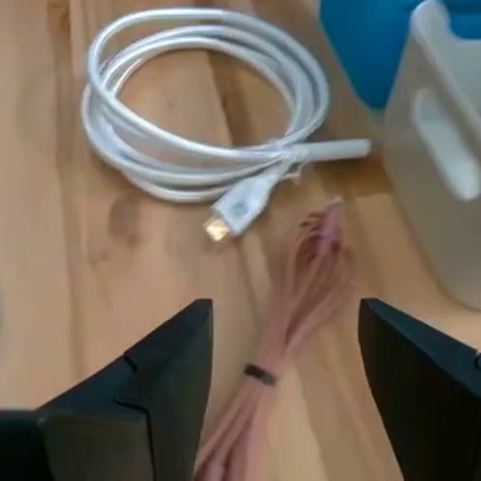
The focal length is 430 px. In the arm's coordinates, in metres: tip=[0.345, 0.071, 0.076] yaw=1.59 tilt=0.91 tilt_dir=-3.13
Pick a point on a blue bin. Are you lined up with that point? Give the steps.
Blue bin: pixel (366, 24)
Where the gripper would land if it went straight down: (274, 393)
Offset right in the image: about 0.056 m
Offset up in the image: about 0.200 m
Image right, in the arm's axes = (cos(yaw), sin(yaw)) = (cos(1.59), sin(1.59)) = (-0.019, 1.000)
Image up, in the arm's axes = (-sin(yaw), cos(yaw)) = (-1.000, -0.019)
Move = offset right * image right + offset up * image up = 0.056 * (-0.019, 1.000) + 0.200 * (-1.000, -0.019) = (-0.201, 0.052) m
Target = tip + move = (0.345, 0.071) + (-0.201, 0.052) = (0.144, 0.123) m
Length of the move = sqrt((-0.201)^2 + 0.052^2) = 0.208 m
Lined up (within 0.02 m)? 0.208 >= 0.02, so no
